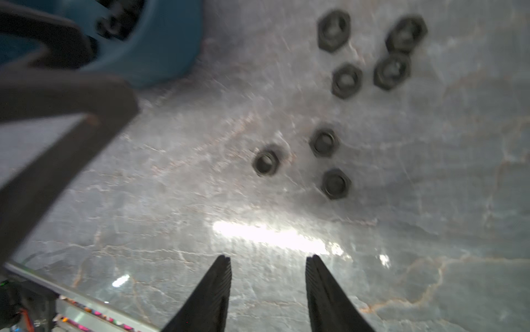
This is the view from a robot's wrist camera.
Operator: Looking through the gripper camera, what's the vertical distance between the gripper's aim line and the black nut at 334,23? Tell me briefly.
Robot: Offset is 11.3 centimeters up.
Operator: Does reaching the black nut at 334,23 mean moving the hand left or right? Tell me briefly.
Robot: For the black nut at 334,23, it's right.
Operator: For this image, determine the depth of the black nut at 334,23. Tell me briefly.
Robot: 14.5 centimeters.
